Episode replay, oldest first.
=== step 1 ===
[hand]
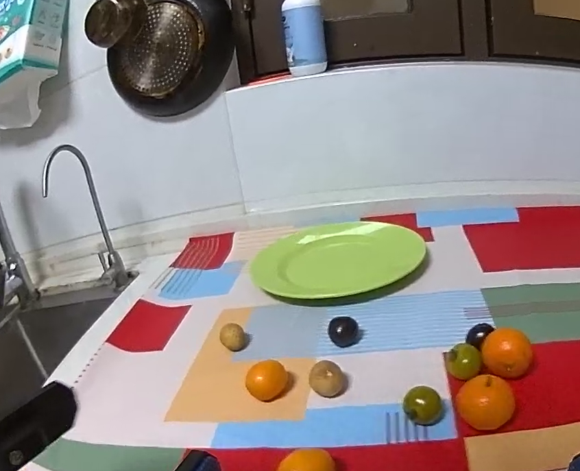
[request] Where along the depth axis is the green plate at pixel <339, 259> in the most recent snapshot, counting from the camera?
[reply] It's 54.3 centimetres away.
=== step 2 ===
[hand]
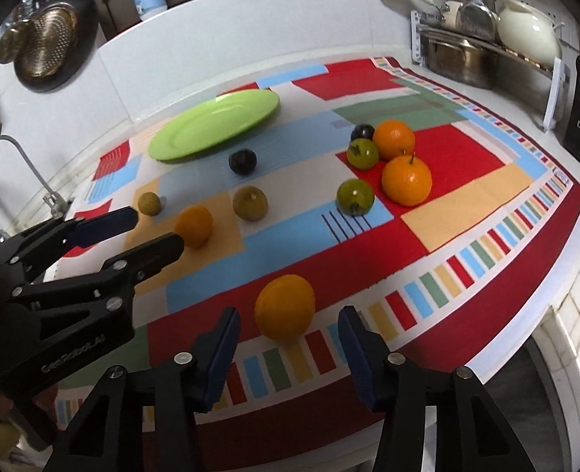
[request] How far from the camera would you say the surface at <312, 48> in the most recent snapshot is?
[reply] The surface at <312, 48> in the most recent snapshot sits about 42.2 centimetres away.
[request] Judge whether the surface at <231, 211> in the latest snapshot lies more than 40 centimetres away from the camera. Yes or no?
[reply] No
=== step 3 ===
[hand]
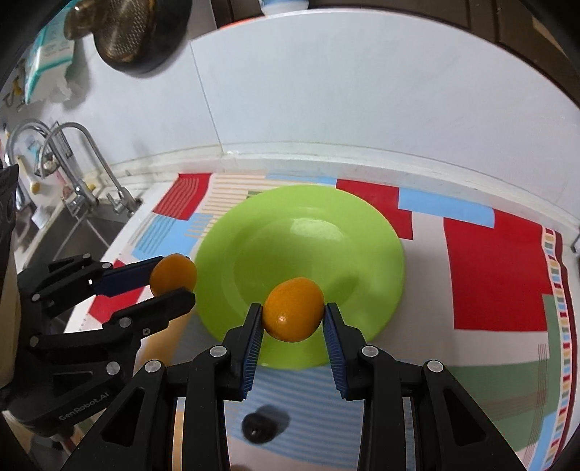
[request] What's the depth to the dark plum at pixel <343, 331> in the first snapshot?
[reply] About 36.6 centimetres from the camera.
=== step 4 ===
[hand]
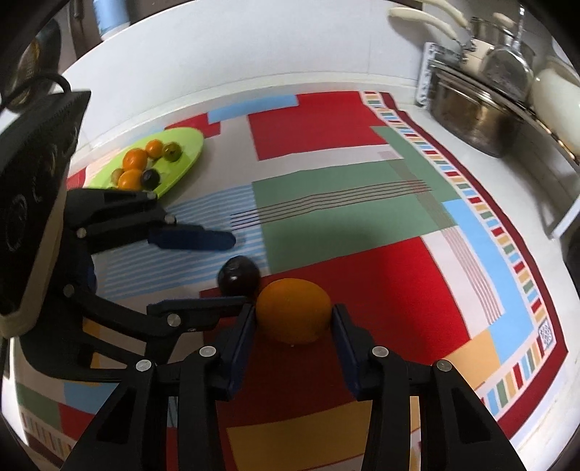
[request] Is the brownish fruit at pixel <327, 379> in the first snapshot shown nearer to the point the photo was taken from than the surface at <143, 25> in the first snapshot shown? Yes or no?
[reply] Yes
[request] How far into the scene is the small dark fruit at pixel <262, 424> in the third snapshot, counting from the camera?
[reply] I'd say 12.7 centimetres.
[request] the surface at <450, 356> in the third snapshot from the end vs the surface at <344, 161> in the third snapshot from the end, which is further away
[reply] The farther one is the surface at <344, 161> in the third snapshot from the end.
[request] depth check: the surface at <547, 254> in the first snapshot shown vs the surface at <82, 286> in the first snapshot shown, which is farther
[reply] The surface at <82, 286> in the first snapshot shown is further away.
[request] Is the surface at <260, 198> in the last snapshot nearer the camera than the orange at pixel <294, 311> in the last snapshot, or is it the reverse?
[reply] That's the orange at pixel <294, 311> in the last snapshot.
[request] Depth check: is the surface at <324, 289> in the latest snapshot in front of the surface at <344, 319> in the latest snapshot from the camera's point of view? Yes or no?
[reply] No
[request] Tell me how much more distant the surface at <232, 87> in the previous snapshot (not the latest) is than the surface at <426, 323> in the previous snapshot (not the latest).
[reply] It's 5.7 centimetres farther away.
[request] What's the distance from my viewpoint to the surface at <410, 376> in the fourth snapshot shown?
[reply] The surface at <410, 376> in the fourth snapshot shown sits about 6.2 centimetres away.
